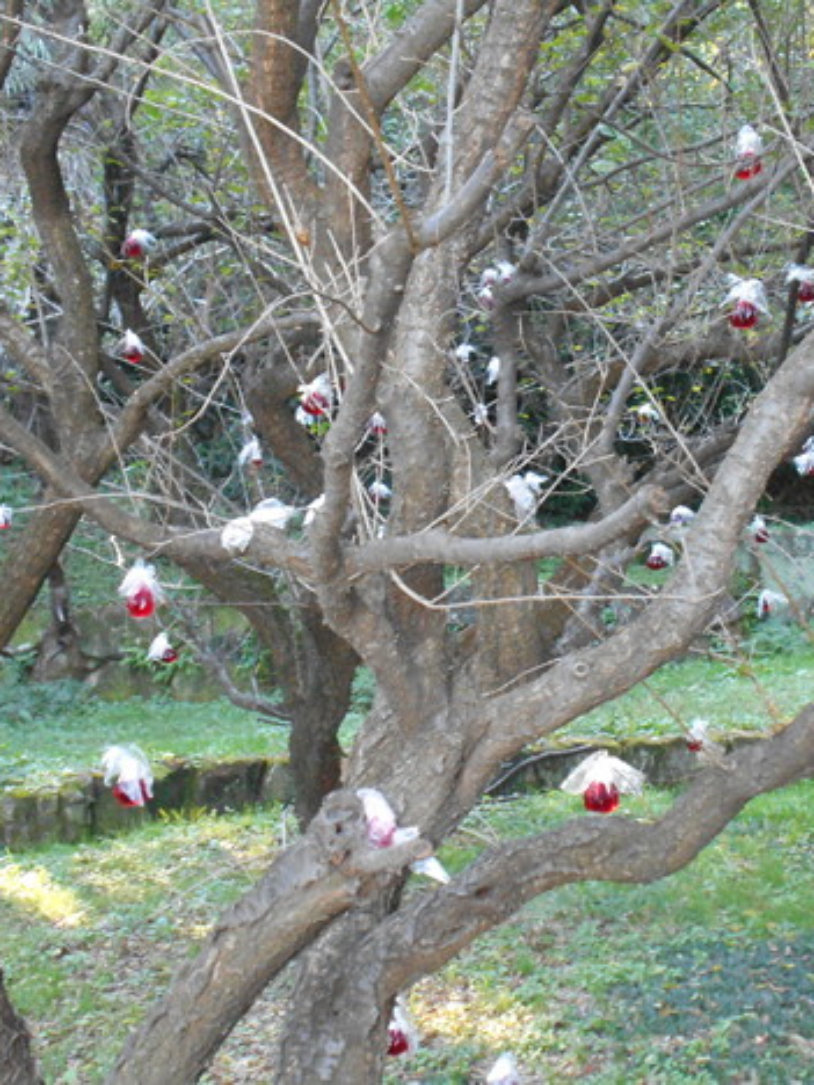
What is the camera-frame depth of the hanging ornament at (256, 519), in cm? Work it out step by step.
Edge pixels: (221, 546), (292, 506)
True size parallel to the image plane ≈ 12.7 cm
Apparent size = √((292 − 221)² + (546 − 506)²) = 81 px
Focal length ≈ 1440 px
Depth = focal length × true size ÷ apparent size = 1440 × 12.7 ÷ 81 = 225.8 cm
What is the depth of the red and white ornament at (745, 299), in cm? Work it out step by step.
Edge pixels: (745, 277), (745, 330)
True size parallel to the image plane ≈ 11.7 cm
Apparent size = 330 − 277 = 53 px
Depth = focal length × true size ÷ apparent size = 1440 × 11.7 ÷ 53 = 317.9 cm
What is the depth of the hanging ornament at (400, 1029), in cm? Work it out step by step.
Edge pixels: (398, 1002), (397, 1057)
True size parallel to the image plane ≈ 10.6 cm
Apparent size = √((398 − 397)² + (1057 − 1002)²) = 55 px
Depth = focal length × true size ÷ apparent size = 1440 × 10.6 ÷ 55 = 277.5 cm
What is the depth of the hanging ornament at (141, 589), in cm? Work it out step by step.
Edge pixels: (140, 559), (140, 619)
True size parallel to the image plane ≈ 11.6 cm
Apparent size = 619 − 559 = 60 px
Depth = focal length × true size ÷ apparent size = 1440 × 11.6 ÷ 60 = 278.4 cm
